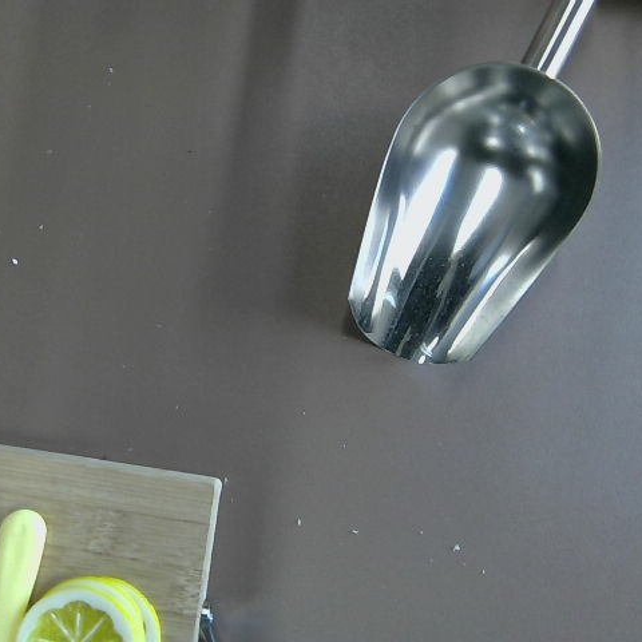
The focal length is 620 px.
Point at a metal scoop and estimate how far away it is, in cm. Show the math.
Position in the image: (487, 181)
Edge pixels: (405, 115), (567, 232)
Apparent size = √((567 − 405)² + (232 − 115)²) = 200 px
Actual size ≈ 9.6 cm
Depth = focal length × actual size / apparent size = 620 × 9.6 / 200 = 29.8 cm
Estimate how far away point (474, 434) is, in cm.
32.2
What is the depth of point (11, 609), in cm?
29.7
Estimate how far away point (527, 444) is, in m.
0.320
